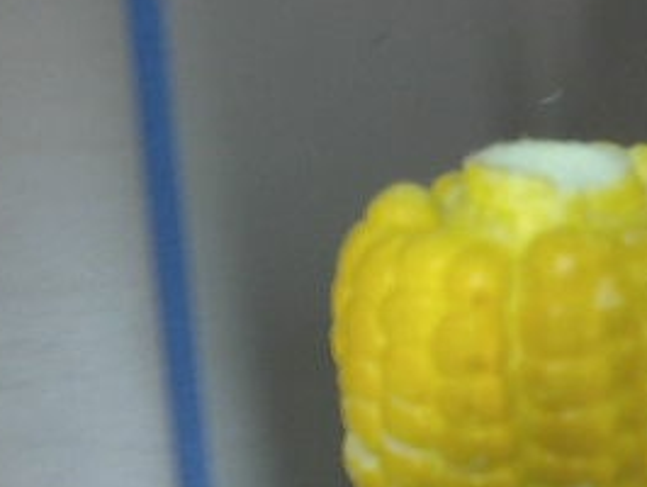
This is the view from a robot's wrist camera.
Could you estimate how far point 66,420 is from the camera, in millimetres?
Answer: 336 mm
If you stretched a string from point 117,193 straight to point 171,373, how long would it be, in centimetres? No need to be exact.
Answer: 5 cm
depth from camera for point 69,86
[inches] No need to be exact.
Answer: 13 in
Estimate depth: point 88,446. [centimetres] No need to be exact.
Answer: 34 cm
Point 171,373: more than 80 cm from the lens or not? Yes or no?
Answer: No
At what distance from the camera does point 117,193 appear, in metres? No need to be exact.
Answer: 0.32 m
